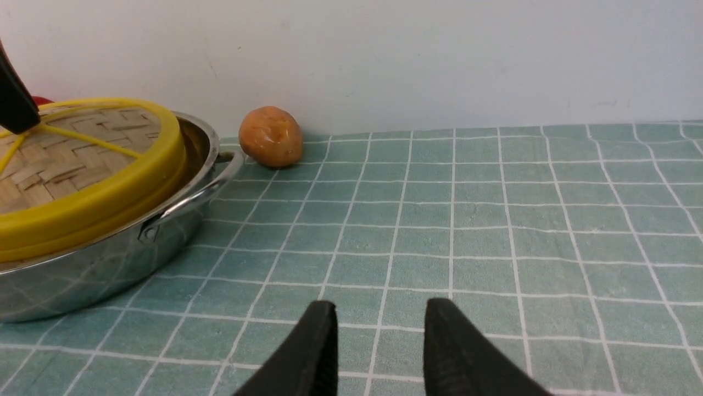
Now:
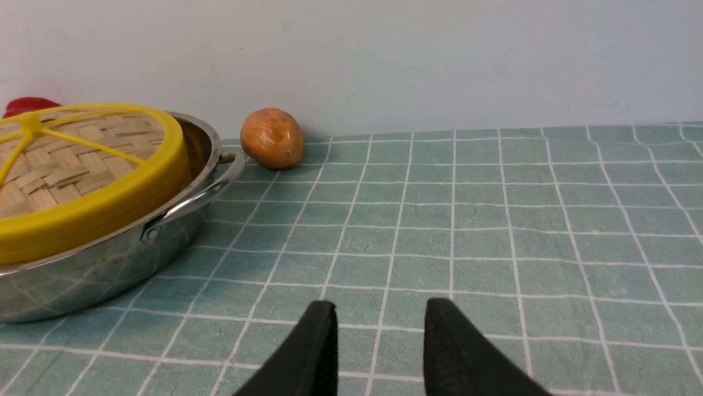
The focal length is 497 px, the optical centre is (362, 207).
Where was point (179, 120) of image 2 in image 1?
[177, 117]
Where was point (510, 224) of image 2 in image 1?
[510, 223]
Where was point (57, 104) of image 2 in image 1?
[53, 101]
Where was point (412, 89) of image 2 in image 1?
[412, 88]
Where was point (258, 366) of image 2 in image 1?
[257, 366]
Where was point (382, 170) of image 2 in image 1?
[381, 169]
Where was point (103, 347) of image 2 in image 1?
[101, 347]
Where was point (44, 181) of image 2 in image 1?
[39, 177]
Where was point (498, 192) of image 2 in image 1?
[497, 191]
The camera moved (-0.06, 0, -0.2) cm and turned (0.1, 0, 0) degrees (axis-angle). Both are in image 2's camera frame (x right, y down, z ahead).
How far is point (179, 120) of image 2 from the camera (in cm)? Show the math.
In image 1: (177, 117)
Lens distortion: small
Corrected for the turn = (177, 117) rotated by (-0.1, 0, 0) degrees = (177, 118)
Shift in x = 177 - 179 = -2 px, too small to triangulate
Depth by eye ~ 49.7 cm
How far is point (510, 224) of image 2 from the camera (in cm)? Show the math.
In image 1: (510, 223)
Lens distortion: small
Corrected for the turn = (510, 223) rotated by (-0.1, 0, 0) degrees = (510, 224)
Shift in x = 510 - 510 = 0 px, too small to triangulate
Depth by eye ~ 42.3 cm
